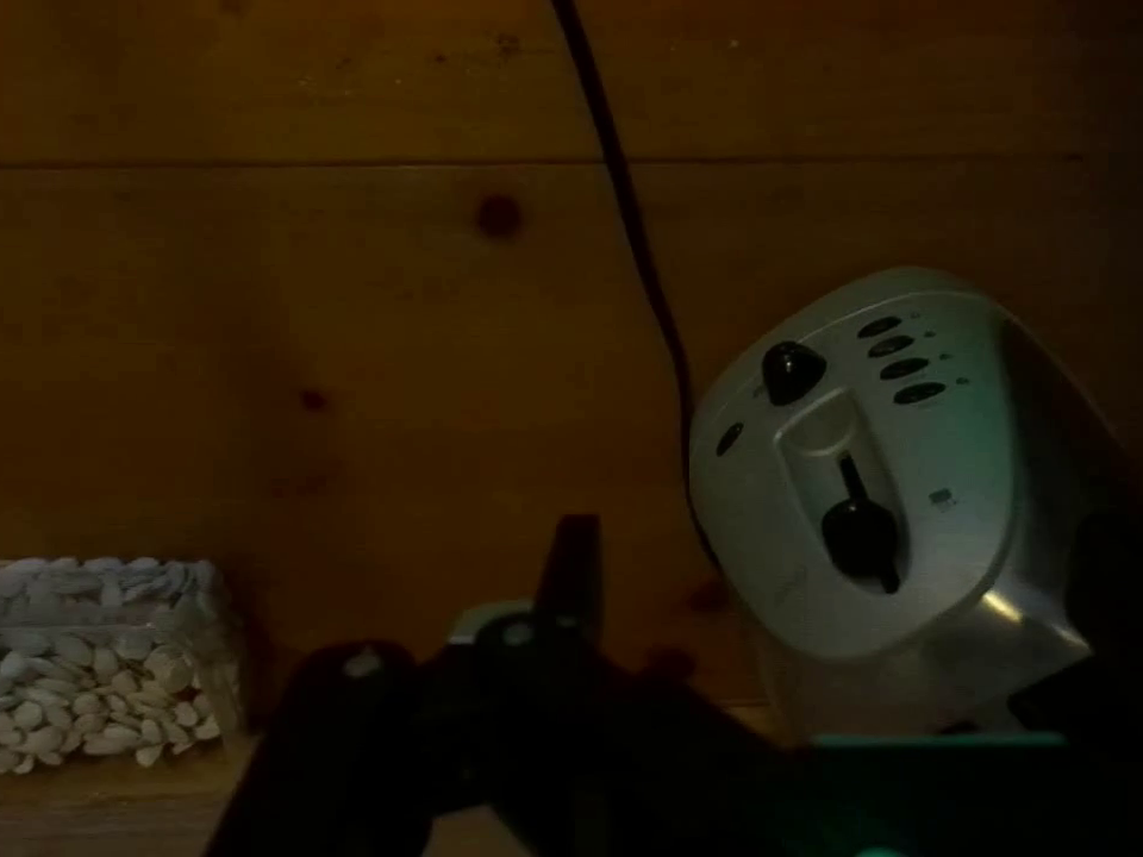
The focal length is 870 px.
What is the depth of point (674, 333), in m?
0.390
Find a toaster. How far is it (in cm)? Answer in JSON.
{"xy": [905, 454], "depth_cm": 26.0}
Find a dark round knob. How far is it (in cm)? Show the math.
Location: (794, 367)
Edges: (766, 392), (810, 348)
Size in pixels = sqrt((810 - 766)^2 + (392 - 348)^2) = 62 px
Real size ≈ 2.2 cm
Depth = focal length * real size / size in pixels = 870 * 2.2 / 62 = 30.9 cm
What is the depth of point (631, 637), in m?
0.480
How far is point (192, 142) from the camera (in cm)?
34.0
